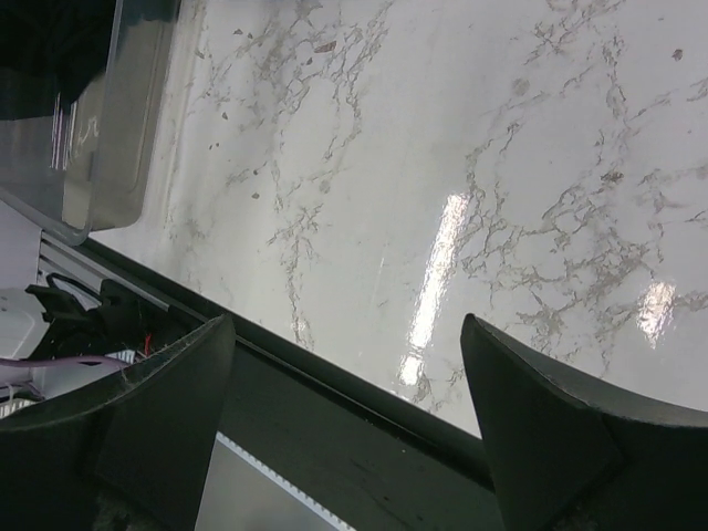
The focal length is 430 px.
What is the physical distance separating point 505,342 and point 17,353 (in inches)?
19.93

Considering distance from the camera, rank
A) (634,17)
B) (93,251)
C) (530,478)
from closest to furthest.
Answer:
(530,478) < (634,17) < (93,251)

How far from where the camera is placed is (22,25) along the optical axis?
57.8 centimetres

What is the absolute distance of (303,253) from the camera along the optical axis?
0.448m

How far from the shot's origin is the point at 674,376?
289mm

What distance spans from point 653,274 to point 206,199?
1.484 feet

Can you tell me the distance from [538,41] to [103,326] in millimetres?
547

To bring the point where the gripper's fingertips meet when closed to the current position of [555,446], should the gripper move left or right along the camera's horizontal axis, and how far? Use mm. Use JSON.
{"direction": "right", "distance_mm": 41}

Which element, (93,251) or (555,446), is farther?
(93,251)

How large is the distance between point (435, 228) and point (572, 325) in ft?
0.429

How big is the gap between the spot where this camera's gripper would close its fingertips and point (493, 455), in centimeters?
6.0

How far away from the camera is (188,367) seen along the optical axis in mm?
108

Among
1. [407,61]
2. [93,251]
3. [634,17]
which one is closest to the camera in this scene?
[634,17]

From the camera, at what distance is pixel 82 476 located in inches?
2.59

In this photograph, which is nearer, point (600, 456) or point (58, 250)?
point (600, 456)

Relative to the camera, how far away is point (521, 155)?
0.331 metres

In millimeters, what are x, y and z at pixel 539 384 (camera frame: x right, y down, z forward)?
(38, 24, 88)

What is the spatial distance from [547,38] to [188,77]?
40.7 cm

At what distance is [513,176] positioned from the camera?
335 millimetres

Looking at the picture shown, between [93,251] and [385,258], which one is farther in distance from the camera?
[93,251]

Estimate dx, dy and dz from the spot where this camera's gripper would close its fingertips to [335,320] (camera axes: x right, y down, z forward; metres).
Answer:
(-0.014, 0.033, 0.283)

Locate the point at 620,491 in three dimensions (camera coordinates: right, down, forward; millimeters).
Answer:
(39, 33, 63)

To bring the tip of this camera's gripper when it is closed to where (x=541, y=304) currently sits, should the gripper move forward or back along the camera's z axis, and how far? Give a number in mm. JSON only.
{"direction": "forward", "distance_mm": 181}

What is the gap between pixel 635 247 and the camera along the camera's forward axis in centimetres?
29.6

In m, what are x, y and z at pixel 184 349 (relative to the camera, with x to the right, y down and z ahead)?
(-0.043, 0.021, 0.112)

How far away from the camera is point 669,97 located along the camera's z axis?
0.280 meters
